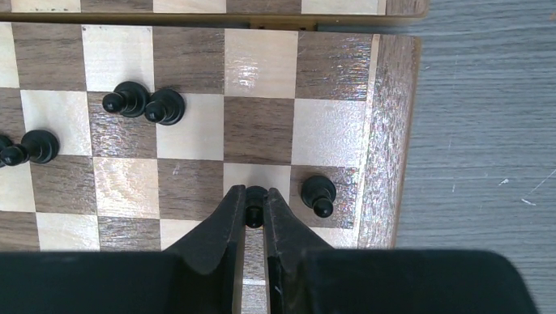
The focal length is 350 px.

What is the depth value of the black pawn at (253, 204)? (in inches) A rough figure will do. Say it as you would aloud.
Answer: Six inches
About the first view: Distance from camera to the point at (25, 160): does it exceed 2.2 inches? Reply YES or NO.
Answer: YES
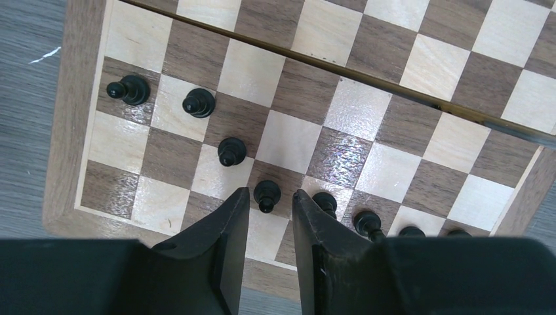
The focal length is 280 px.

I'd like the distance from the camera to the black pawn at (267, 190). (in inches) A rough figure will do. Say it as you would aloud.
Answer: Six inches
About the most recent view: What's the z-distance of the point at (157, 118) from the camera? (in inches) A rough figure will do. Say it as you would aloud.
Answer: Six inches
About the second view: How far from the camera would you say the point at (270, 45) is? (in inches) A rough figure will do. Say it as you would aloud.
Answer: Six inches
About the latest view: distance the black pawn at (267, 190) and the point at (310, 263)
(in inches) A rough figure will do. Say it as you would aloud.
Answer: Three inches
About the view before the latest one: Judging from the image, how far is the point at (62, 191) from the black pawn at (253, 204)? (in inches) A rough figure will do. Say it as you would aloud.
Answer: Four inches
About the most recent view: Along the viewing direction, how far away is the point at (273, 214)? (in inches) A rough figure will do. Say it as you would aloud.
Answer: Seven inches
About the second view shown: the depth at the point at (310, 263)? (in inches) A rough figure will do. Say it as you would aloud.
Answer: Three inches
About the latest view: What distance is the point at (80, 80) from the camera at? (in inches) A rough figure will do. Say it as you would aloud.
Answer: Six inches
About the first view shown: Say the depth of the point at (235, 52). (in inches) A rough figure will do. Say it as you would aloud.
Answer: Six inches
